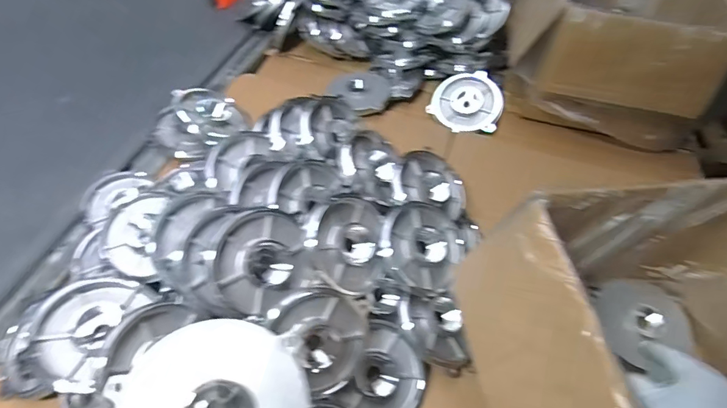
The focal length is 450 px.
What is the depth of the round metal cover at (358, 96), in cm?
79.2
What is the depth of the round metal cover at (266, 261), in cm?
44.6
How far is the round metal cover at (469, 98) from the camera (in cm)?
80.5
